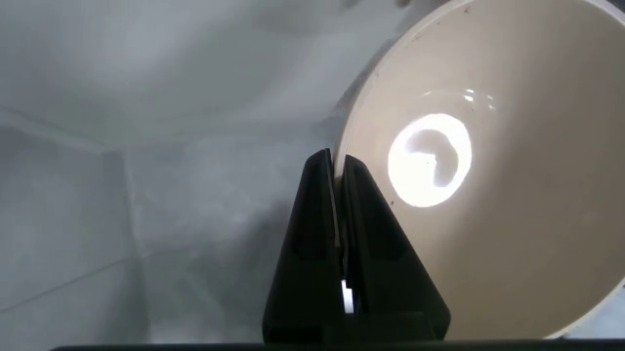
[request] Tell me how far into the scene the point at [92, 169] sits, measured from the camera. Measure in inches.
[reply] 21.0 inches
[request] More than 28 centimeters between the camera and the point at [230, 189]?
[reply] yes
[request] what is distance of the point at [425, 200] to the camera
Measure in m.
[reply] 0.175 meters
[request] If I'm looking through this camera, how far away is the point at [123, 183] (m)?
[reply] 0.641 meters
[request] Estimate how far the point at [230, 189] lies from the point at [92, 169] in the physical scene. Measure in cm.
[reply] 25.8 centimeters
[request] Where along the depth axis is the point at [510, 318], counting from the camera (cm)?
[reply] 13.7 centimeters
